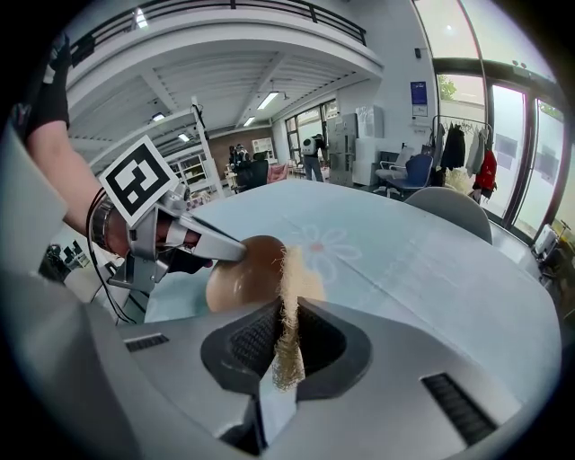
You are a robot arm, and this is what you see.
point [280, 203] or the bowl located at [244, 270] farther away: Point [280, 203].
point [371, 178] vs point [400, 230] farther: Point [371, 178].
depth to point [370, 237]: 24.8 centimetres.
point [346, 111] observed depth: 266.5 centimetres.
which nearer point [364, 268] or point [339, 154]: Point [364, 268].
